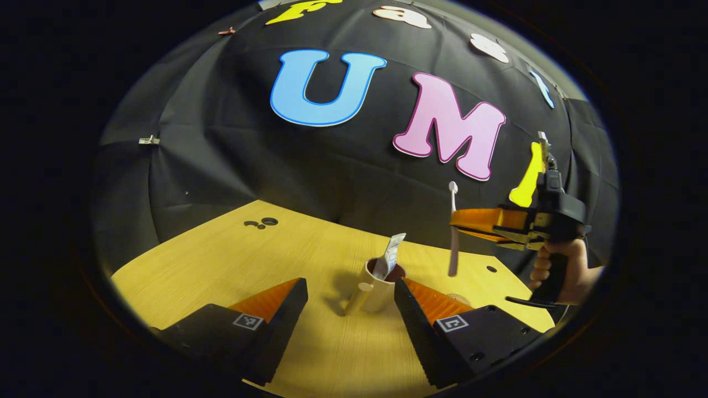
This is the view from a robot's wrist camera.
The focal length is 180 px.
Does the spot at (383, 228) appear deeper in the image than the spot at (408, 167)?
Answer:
yes
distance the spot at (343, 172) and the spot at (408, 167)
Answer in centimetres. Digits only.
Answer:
19.2
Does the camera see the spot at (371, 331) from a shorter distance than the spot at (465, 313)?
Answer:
no
